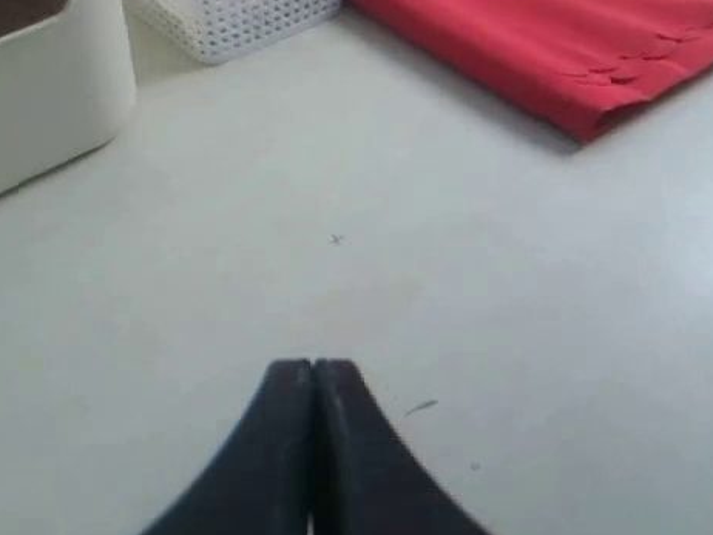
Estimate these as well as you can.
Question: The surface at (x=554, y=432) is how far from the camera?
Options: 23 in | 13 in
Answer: 13 in

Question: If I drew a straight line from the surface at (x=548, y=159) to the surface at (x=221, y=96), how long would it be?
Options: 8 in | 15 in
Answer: 8 in

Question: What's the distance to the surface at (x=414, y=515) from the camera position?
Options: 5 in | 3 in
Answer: 3 in

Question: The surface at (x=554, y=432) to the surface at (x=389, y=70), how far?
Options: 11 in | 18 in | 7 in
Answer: 11 in

